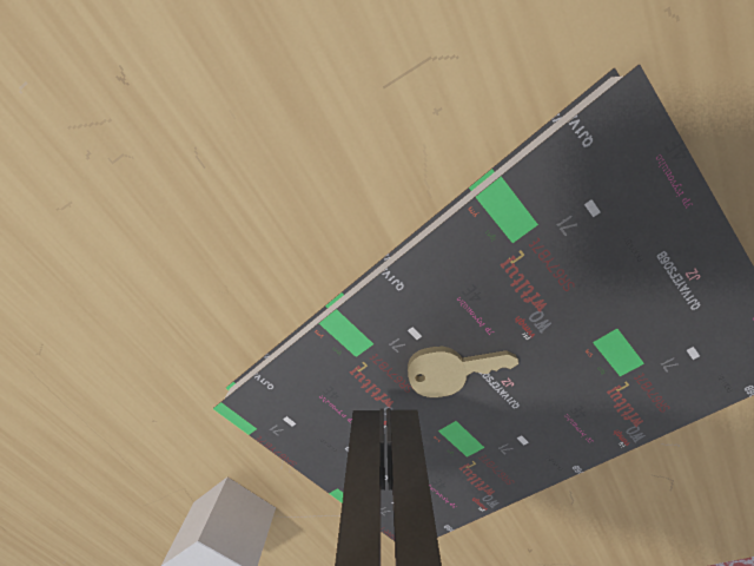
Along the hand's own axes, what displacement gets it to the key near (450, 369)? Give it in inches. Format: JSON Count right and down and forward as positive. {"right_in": 1.0, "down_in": -0.7, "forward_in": 0.5}
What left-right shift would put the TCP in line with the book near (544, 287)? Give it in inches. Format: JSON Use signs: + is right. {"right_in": 2.1}
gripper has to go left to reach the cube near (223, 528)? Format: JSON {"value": true}
